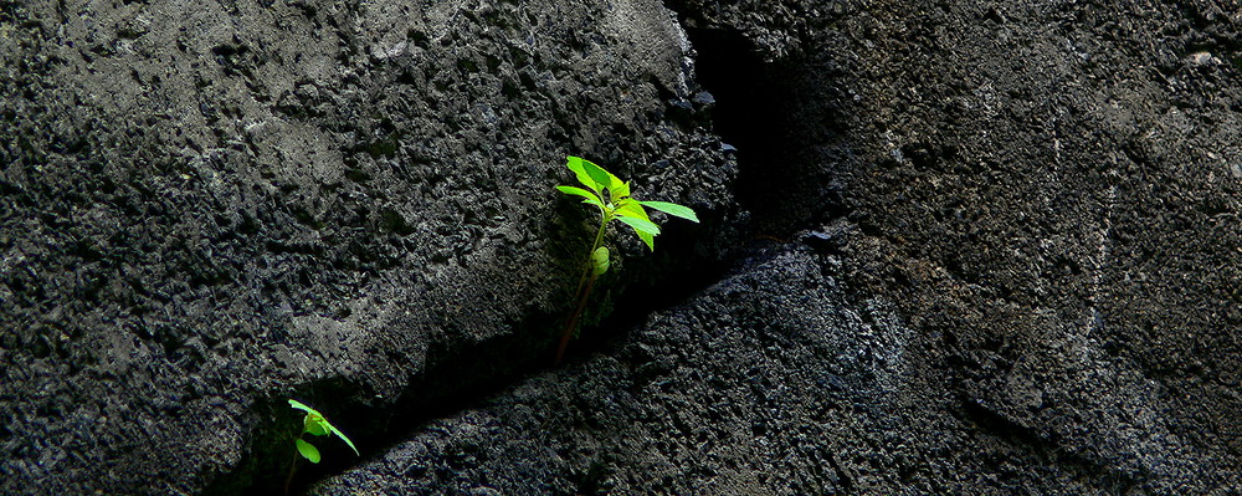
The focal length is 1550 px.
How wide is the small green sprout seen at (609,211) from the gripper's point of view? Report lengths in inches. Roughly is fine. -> Just about 2 in.
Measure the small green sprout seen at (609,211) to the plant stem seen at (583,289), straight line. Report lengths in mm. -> Best guess: 42 mm.
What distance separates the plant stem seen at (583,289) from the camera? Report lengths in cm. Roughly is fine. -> Maybe 62 cm.
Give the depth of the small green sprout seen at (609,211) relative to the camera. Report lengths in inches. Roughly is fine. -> Approximately 23 in.
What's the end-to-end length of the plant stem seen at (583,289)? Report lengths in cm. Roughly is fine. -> Roughly 6 cm.
